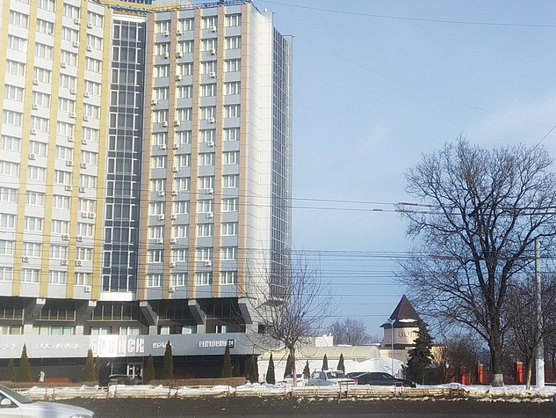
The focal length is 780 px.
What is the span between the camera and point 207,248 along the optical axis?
77546mm

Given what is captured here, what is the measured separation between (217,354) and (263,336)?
642 centimetres

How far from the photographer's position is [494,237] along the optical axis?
4293 cm

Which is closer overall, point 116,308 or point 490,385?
point 490,385

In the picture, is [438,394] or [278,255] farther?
[278,255]

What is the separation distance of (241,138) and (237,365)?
2191cm

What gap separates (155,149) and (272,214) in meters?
13.6

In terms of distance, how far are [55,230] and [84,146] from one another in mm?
8956

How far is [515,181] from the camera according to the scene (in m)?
43.1

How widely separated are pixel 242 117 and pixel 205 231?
11808 millimetres

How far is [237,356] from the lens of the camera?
7526 cm

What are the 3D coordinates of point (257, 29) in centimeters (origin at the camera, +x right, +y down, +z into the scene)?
(-198, -1827, 8078)

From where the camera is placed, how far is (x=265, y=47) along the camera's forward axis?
80598mm

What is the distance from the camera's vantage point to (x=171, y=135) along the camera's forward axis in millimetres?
81404

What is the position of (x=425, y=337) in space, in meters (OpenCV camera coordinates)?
(11.84, 10.34, 61.99)

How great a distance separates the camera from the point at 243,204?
76.8m

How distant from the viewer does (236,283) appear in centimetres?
7584

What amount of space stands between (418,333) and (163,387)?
1001 inches

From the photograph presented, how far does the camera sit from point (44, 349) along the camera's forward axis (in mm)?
74628

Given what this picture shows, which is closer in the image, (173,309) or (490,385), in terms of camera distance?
(490,385)

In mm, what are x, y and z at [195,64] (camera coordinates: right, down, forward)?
(-8283, -14658, 81415)
